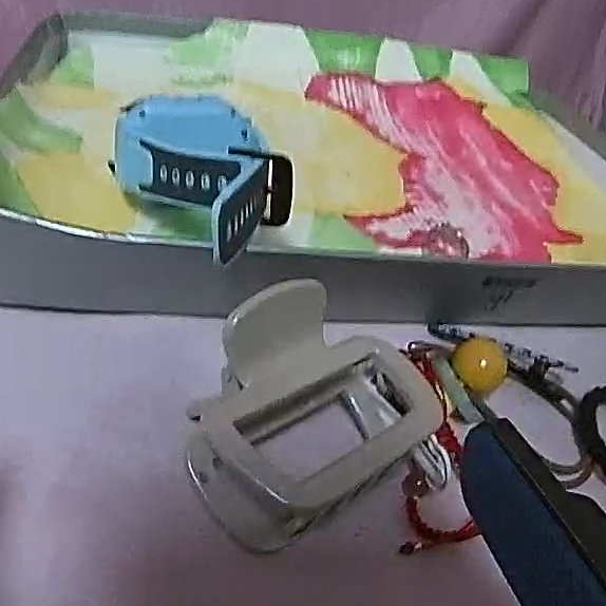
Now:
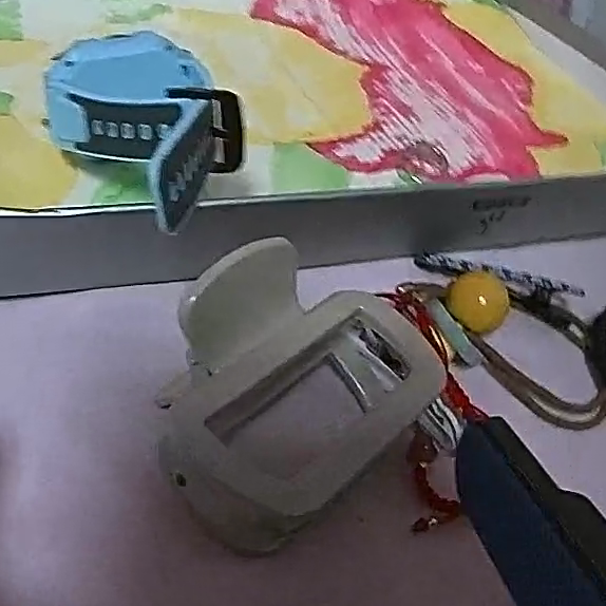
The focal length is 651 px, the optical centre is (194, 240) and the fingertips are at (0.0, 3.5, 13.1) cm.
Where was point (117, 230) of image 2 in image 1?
[174, 262]
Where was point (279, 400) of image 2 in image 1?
[294, 425]
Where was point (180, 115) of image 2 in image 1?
[238, 170]
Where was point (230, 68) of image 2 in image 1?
[282, 140]
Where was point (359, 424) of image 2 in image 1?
[364, 447]
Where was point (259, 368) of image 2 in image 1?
[284, 387]
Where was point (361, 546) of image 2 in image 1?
[355, 559]
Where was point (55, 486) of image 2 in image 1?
[89, 483]
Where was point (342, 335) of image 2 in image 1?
[356, 376]
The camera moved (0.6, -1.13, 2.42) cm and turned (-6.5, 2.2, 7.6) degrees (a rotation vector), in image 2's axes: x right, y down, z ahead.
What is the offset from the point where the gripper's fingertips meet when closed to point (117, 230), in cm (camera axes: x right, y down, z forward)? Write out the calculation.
Match in image 1: (174, 262)
Lens distortion: small
Corrected for the turn = (174, 262) rotated by (6.5, -2.2, -7.6) degrees = (147, 192)
Parallax in y = 192 - 230 = -38 px
Pixels from centre = 192 - 240 = -48 px
Depth = (focal length × move down - pixels from centre × move ahead) / parallax = (651 × (-1.13) - (-48) × 2.42) / (-38) = (-735.63 - (-116.16)) / (-38) = -619.47 / (-38) = 16.3 cm
Right of the camera = (x - centre x) × depth / focal length = (117 - 194) × 16.3 / 651 = -1.9 cm
Down from the camera = (y - centre y) × depth / focal length = (230 - 240) × 16.3 / 651 = -0.3 cm
From the fingertips = (right, down, depth) - fingertips = (-1.9, -0.3, 16.3) - (0.0, 3.5, 13.1) = (-1.9, -3.8, 3.2) cm
Would closing now pinch that exact spot? no
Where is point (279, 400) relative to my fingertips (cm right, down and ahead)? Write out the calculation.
Match in image 1: (294, 425)
Lens distortion: small
Corrected for the turn = (294, 425) rotated by (6.5, -2.2, -7.6) degrees = (285, 334)
Parallax in y = 334 - 400 = -66 px
Pixels from centre = 334 - 240 = 94 px
Depth = (focal length × move down - pixels from centre × move ahead) / parallax = (651 × (-1.13) - 94 × 2.42) / (-66) = (-735.63 - 227.48) / (-66) = -963.11 / (-66) = 14.6 cm
Right of the camera = (x - centre x) × depth / focal length = (279 - 194) × 14.6 / 651 = 1.9 cm
Down from the camera = (y - centre y) × depth / focal length = (400 - 240) × 14.6 / 651 = 3.6 cm
From the fingertips = (right, down, depth) - fingertips = (1.9, 3.6, 14.6) - (0.0, 3.5, 13.1) = (1.9, 0.1, 1.5) cm
Would closing now pinch that exact spot? maybe
